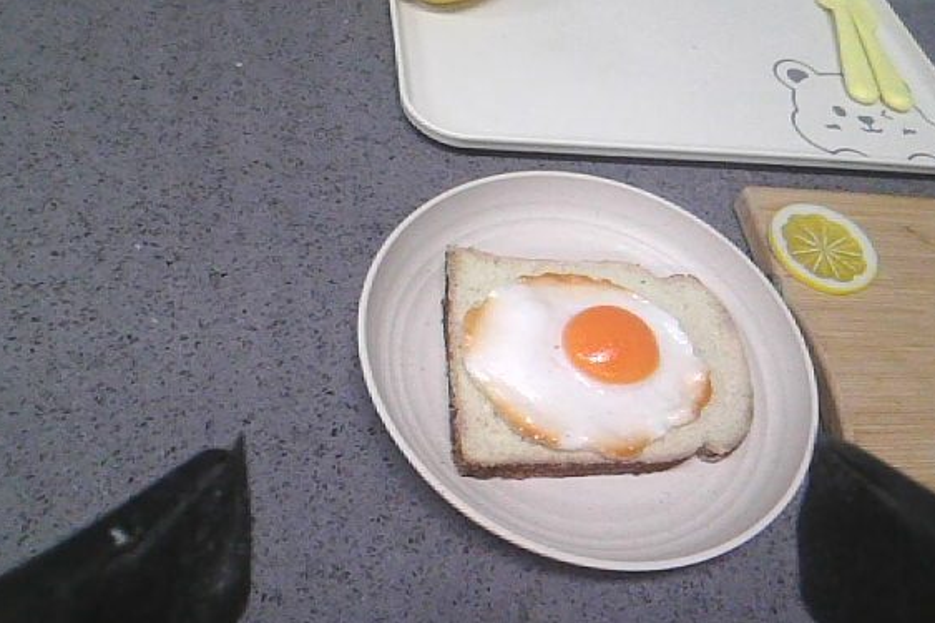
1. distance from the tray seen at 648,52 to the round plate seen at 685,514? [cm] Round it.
32
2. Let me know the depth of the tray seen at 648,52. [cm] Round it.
53
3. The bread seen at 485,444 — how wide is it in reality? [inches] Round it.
5
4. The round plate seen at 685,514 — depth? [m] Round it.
0.33
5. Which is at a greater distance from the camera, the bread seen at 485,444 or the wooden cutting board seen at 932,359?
wooden cutting board
